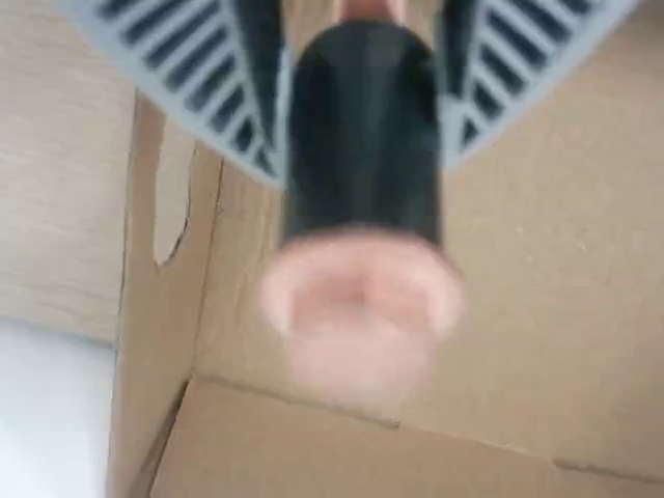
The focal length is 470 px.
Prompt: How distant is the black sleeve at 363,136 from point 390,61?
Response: Best guess: 2.3 cm.

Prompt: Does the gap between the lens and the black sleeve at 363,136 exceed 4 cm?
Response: yes

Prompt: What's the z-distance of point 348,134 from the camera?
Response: Estimated at 10.1 cm.

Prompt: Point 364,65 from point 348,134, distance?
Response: Around 2.0 cm, point to point.

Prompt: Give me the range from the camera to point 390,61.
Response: Depth: 11.0 cm.

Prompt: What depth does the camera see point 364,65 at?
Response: That's 10.8 cm.

